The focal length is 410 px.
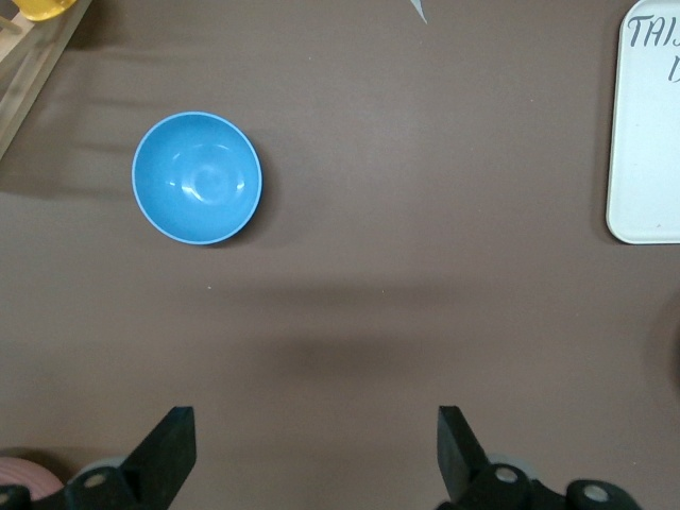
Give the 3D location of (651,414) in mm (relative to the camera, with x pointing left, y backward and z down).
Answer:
(-382, -506, 192)

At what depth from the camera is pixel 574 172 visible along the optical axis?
1.524 feet

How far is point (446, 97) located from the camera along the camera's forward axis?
0.454m

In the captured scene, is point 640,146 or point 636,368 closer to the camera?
point 640,146

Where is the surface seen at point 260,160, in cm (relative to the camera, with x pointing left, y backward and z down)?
(9.3, -46.6, -11.2)

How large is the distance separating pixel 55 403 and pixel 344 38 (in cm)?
55.8

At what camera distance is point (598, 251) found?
0.477 metres

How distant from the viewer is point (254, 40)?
1.466 ft

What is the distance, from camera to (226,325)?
494 millimetres

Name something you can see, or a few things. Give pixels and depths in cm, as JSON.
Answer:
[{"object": "blue bowl", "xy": [197, 176], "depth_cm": 45.6}]

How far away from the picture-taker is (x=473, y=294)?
0.486 metres

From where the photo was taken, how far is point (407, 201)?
471 mm

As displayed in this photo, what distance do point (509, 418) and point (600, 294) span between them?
0.609 feet

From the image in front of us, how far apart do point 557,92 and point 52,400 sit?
2.302 ft

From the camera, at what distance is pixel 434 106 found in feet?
1.493

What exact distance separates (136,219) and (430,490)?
493 mm

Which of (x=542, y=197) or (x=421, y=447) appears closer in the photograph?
(x=542, y=197)
